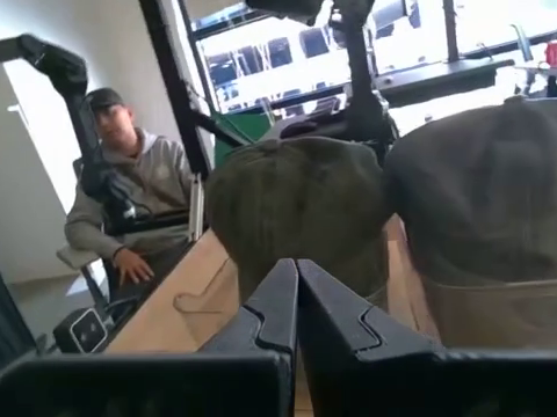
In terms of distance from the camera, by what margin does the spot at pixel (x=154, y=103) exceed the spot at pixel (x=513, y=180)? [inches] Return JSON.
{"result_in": 109.7}
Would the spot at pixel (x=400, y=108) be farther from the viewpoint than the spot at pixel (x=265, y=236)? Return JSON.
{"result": true}
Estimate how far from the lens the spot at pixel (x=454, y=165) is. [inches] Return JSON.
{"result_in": 11.3}
